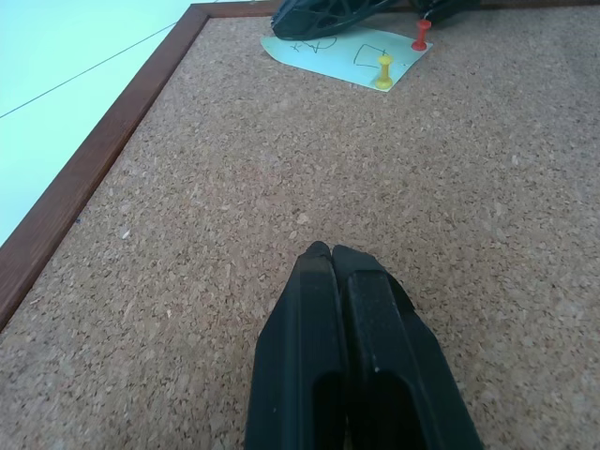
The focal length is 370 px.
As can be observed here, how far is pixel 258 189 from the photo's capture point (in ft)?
0.419

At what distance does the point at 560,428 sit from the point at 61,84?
0.265 m

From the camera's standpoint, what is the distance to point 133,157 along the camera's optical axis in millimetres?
146

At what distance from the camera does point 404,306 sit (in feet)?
0.252

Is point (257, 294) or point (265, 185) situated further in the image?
point (265, 185)

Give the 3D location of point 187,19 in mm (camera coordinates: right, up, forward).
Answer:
(-69, 128, 223)

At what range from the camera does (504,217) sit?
11.1cm

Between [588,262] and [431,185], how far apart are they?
0.157 feet

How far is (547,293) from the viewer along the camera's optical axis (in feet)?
0.311

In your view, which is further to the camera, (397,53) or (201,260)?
(397,53)

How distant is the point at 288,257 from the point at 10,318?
0.082 meters

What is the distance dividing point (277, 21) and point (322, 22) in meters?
0.024

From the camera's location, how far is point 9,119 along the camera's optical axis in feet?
0.626

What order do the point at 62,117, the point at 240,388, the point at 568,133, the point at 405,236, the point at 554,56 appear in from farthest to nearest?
the point at 62,117, the point at 554,56, the point at 568,133, the point at 405,236, the point at 240,388

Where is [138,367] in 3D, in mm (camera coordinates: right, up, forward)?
(-41, -35, 93)

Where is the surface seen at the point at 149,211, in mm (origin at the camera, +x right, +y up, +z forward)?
(-52, 6, 126)

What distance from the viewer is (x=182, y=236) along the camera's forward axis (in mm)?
118

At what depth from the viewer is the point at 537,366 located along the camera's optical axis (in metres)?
0.084

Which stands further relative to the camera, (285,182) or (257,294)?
(285,182)

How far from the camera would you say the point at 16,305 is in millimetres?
107

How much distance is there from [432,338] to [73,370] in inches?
3.46

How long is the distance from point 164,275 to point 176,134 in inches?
2.73

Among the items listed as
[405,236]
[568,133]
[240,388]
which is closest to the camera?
[240,388]
